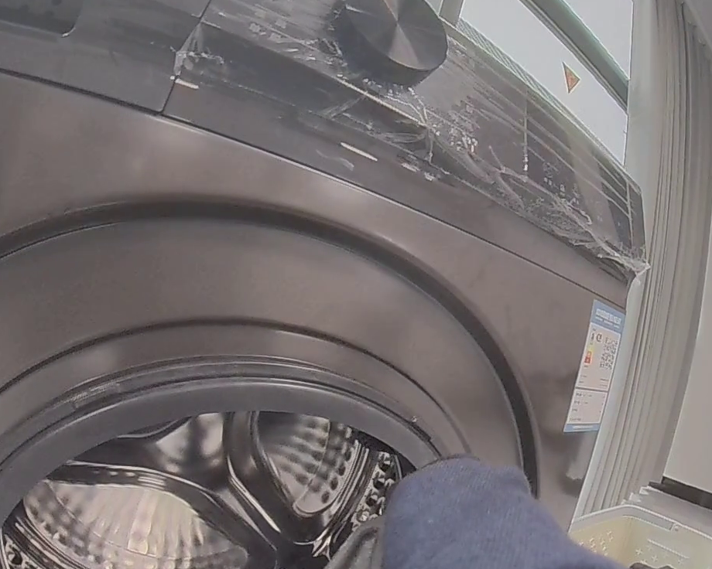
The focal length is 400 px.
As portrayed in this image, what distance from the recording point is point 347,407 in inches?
7.66

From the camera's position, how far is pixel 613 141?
1.611 meters

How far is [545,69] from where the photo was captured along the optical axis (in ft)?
4.435

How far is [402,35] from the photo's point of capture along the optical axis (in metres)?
0.177

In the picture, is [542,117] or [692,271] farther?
[692,271]

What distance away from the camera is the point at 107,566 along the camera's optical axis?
383 mm

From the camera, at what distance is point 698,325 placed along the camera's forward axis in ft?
5.937

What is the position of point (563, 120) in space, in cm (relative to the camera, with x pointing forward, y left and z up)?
(26.1, -14.8, 12.4)

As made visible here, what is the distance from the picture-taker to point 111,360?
0.153m

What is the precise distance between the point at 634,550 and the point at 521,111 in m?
0.975

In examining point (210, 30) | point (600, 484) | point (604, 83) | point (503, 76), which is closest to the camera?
point (210, 30)

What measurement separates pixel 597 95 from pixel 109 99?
1.996 meters

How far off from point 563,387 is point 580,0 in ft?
6.397

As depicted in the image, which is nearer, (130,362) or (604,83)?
(130,362)

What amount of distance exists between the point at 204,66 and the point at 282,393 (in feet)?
0.469

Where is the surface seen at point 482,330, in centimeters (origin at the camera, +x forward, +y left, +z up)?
(22.9, -7.5, -2.7)

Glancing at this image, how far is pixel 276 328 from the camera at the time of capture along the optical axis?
0.610ft

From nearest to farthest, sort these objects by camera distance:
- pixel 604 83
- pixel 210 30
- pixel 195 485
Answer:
pixel 210 30
pixel 195 485
pixel 604 83

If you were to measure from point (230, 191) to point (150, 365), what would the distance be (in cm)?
7.9

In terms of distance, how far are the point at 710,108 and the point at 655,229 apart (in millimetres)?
1430

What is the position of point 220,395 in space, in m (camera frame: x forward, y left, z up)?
(0.168, 0.060, -0.047)

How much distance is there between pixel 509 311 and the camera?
9.33 inches

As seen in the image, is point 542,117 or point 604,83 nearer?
point 542,117
